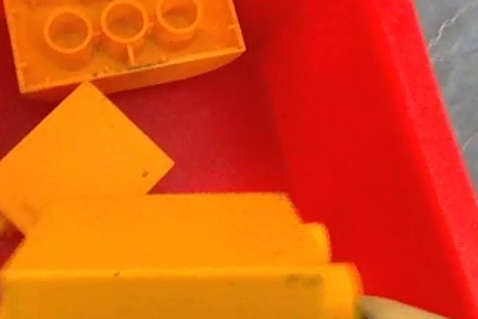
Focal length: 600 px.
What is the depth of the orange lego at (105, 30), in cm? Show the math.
Actual size ~ 6.3 cm
Edge pixels: (12, 46), (234, 10)
Size in the image = sqrt((234 - 12)**2 + (46 - 10)**2) = 225 px
Depth = focal length * actual size / size in the image = 600 * 6.3 / 225 = 16.8 cm
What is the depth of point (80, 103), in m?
0.152
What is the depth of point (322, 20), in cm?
14.0
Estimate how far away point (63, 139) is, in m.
0.148
